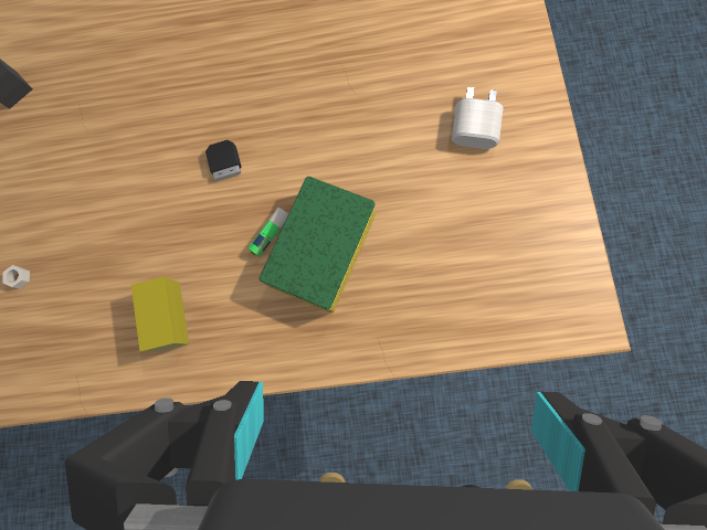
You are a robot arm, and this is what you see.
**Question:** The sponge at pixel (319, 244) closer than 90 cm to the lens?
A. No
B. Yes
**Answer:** B

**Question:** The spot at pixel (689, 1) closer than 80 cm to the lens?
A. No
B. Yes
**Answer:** A

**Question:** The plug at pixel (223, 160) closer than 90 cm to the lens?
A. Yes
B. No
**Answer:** A

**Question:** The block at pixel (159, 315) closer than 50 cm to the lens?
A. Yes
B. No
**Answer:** A

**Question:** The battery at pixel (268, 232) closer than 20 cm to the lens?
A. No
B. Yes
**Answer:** A

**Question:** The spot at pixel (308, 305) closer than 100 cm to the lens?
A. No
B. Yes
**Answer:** B

